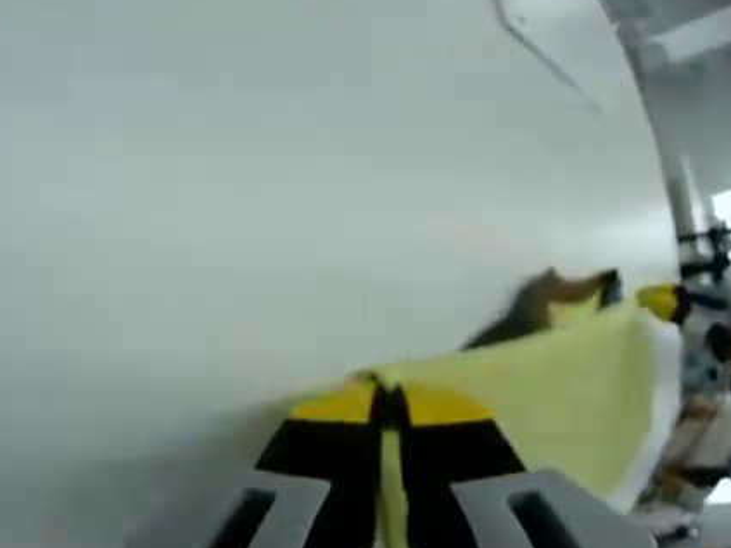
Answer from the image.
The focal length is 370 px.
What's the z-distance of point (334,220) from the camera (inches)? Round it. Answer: 5
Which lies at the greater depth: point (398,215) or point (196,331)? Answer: point (398,215)
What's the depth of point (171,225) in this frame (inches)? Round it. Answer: 4
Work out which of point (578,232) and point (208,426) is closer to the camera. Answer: point (208,426)
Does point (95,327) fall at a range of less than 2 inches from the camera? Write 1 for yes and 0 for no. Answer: 0
